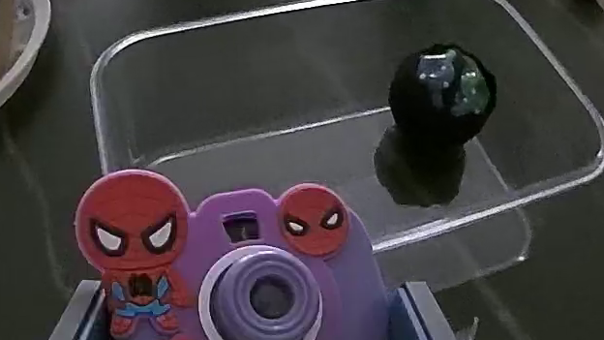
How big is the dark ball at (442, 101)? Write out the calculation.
Physical span ≈ 6.3 cm
Opposite edges: (442, 44), (442, 151)
Span in the image = 151 - 44 = 107 px
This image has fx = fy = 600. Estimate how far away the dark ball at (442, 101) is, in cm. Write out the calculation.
Distance from the camera = focal length * physical span / span in the image = 600 * 6.3 / 107 = 35.3 cm
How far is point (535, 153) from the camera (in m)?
0.32
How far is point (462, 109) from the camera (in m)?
0.32
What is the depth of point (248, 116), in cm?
36.9
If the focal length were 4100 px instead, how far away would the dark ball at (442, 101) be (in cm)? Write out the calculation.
Distance from the camera = focal length * physical span / span in the image = 4100 * 6.3 / 107 = 241.4 cm
